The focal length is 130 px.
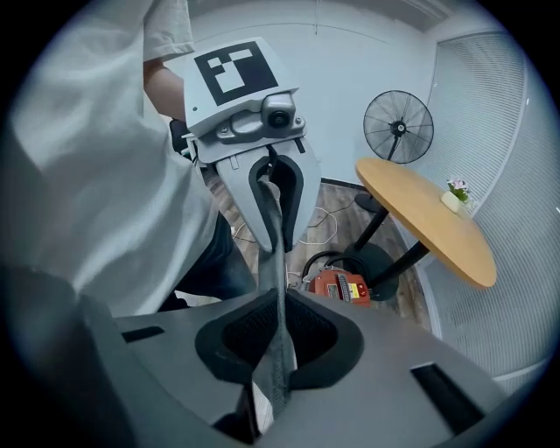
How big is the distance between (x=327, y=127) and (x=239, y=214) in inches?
60.51

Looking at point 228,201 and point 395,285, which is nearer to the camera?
point 395,285

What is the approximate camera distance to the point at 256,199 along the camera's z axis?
11.6cm

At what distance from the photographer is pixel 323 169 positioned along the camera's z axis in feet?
5.99

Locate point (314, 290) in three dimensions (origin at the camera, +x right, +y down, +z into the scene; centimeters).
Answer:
(12.2, 25.1, 46.0)

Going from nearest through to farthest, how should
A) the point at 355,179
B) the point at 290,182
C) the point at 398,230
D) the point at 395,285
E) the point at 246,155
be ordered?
the point at 246,155
the point at 290,182
the point at 395,285
the point at 398,230
the point at 355,179

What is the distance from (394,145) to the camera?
107.4 centimetres

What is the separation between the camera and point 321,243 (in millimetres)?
1170

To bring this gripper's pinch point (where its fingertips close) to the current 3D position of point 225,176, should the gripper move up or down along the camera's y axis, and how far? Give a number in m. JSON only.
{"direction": "up", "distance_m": 0.095}

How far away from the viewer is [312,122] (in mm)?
1403

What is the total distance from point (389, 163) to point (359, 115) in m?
0.99

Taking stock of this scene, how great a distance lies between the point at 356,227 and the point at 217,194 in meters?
1.77

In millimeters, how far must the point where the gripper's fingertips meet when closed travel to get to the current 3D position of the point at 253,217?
64

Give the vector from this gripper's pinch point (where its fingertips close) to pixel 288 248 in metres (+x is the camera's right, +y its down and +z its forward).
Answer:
(0.013, -0.029, 0.025)

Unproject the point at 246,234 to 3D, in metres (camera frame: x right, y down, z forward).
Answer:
(-0.335, 0.089, 1.203)

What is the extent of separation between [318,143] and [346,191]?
0.82 m

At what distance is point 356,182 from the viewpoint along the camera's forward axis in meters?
1.84

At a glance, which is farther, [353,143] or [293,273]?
[353,143]

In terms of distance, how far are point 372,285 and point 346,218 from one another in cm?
85.1

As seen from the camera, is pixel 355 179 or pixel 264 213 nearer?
pixel 264 213

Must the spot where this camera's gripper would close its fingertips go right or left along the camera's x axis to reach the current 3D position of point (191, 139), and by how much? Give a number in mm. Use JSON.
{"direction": "left", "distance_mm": 1001}

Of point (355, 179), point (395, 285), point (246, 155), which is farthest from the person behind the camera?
point (355, 179)

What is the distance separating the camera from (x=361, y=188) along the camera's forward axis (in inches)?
75.77

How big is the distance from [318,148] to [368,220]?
1.15m

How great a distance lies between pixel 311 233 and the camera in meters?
1.25

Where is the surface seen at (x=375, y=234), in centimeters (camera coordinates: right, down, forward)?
(103.2, 10.5, 127.7)

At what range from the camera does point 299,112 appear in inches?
53.20
